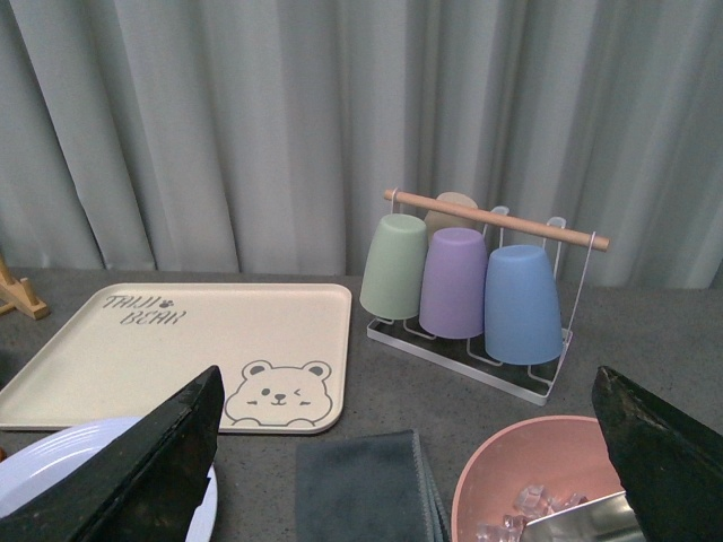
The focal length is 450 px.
**How much distance separates the camera from the surface at (623,197)?
(1) 330 mm
(2) 646 mm**
(2)

**How far is the surface at (610,166) to the surface at (521,122)?
(1) 525 mm
(2) 146 mm
(3) 276 mm
(4) 77 mm**
(2)

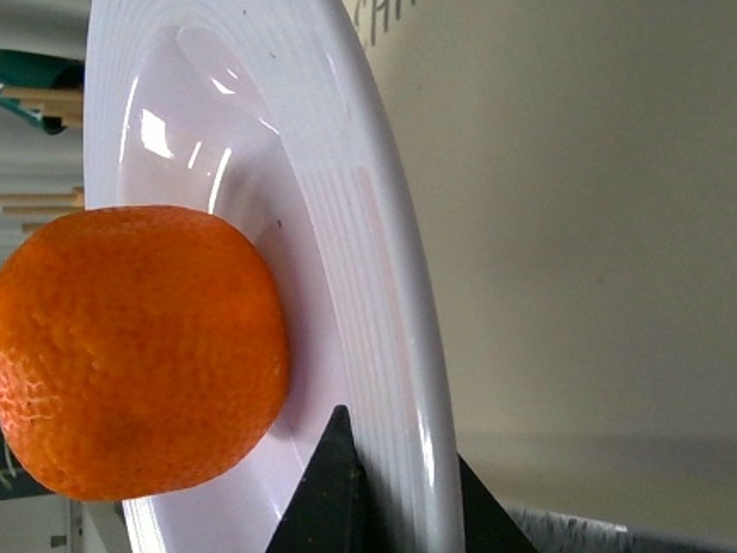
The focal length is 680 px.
**How much distance separates the camera from the surface at (121,138)?
(1) 359 mm
(2) 196 mm**
(2)

**How far is the surface at (720,138) to the surface at (232,351)?
(1) 386 mm
(2) 53 mm
(3) 199 mm
(4) 103 mm**
(4)

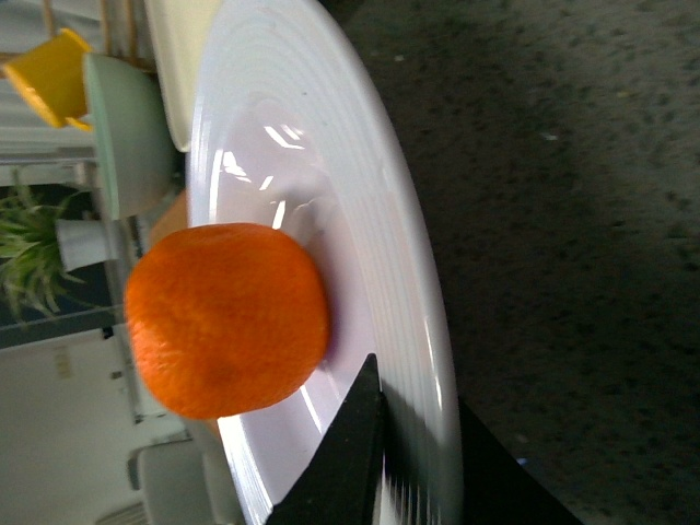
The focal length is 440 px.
**How much distance separates the camera from the surface at (552,229)?
(1) 193 mm
(2) 138 mm
(3) 99 mm
(4) 70 mm**
(3)

**How far is the surface at (144,115) to the surface at (632,317)?
(1) 187 mm
(2) 100 mm
(3) 351 mm
(4) 658 mm**
(3)

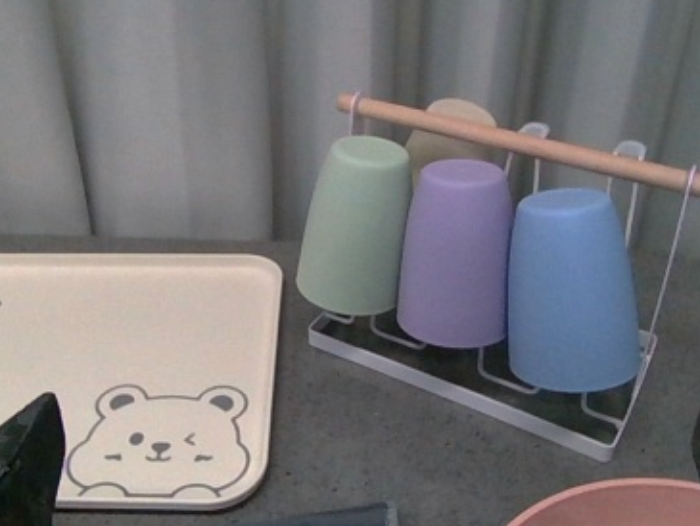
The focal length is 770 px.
**How much distance separates the camera from the surface at (233,279)?
(1) 1973 mm
(2) 665 mm
(3) 1146 mm
(4) 386 mm**
(2)

**How far is the surface at (635,465) to the surface at (148,106)?
(1) 465 mm
(2) 227 mm
(3) 951 mm**
(1)

